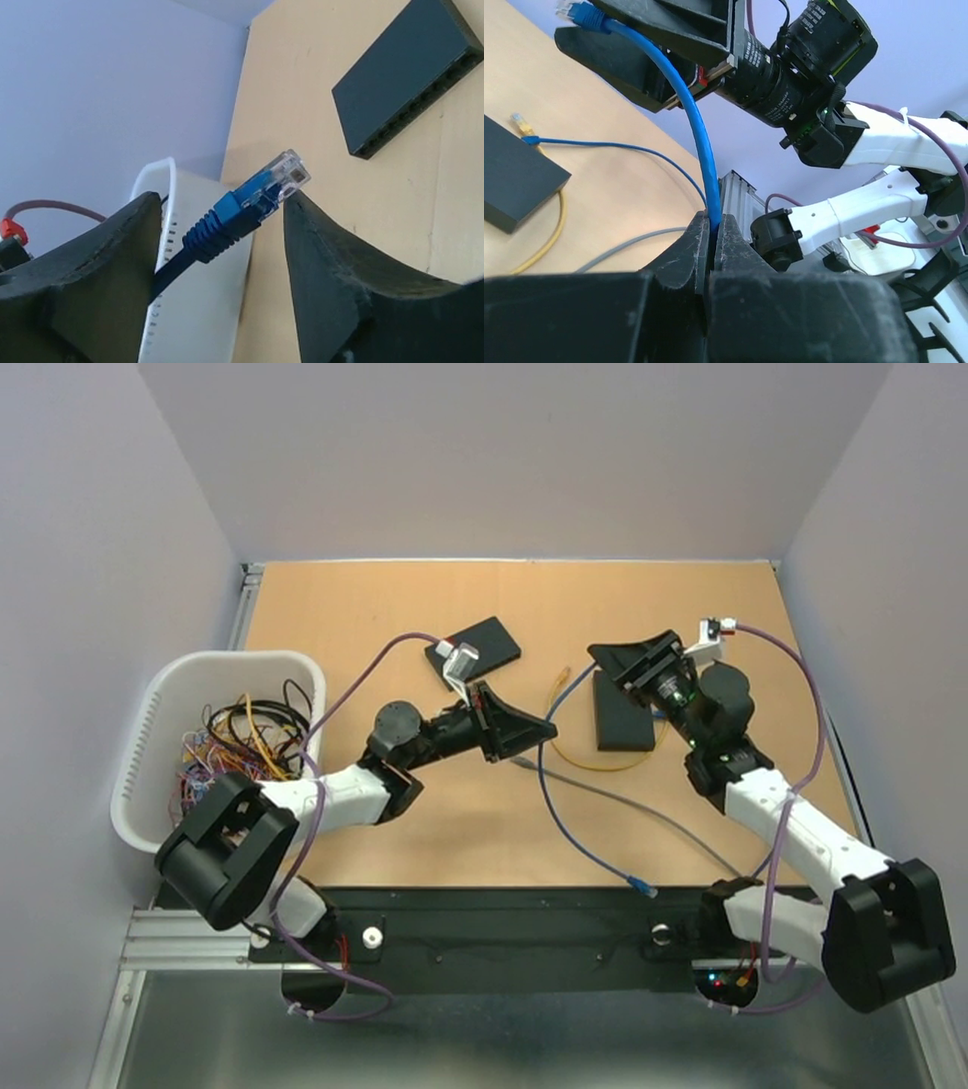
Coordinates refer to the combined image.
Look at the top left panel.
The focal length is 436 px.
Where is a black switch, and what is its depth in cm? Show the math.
Position in the image: (410, 86)
Edge pixels: (340, 120), (461, 16)
Apparent span = √((461 - 340)² + (120 - 16)²) = 160 px
Actual span ≈ 15.7 cm
Distance from the camera = focal length × actual span / apparent span = 436 × 15.7 / 160 = 42.8 cm
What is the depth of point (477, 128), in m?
0.35
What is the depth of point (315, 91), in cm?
59.8
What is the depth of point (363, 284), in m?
0.07
